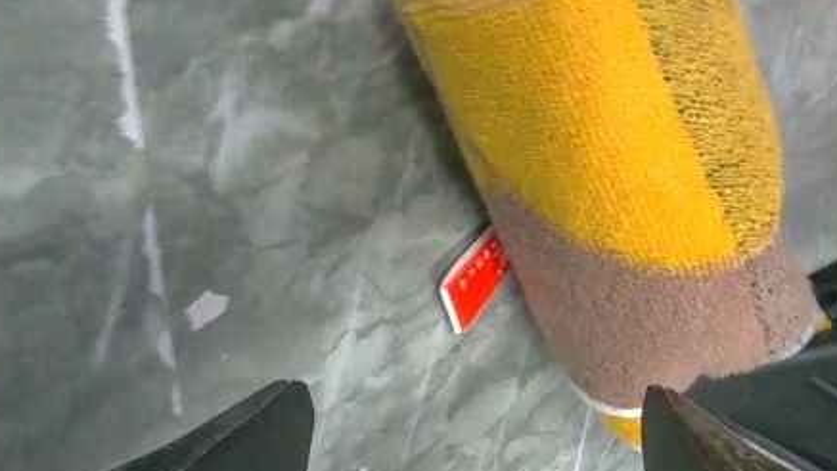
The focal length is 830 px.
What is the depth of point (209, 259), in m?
0.161
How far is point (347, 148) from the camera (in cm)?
18.0
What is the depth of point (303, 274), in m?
0.178
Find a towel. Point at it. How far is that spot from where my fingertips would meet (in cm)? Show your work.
Where the fingertips would meet: at (473, 403), depth ≈ 14.9 cm
Towel: at (567, 8), depth ≈ 14.5 cm
Ahead = object depth − fingertip depth = 14.5 − 14.9 = -0.4 cm
Right of the fingertips ≈ 1.7 cm
Down from the fingertips ≈ -7.0 cm
Distance = √(ahead² + right² + down²) = √((-0.4)² + 1.7² + (-7.0)²) = 7.2 cm
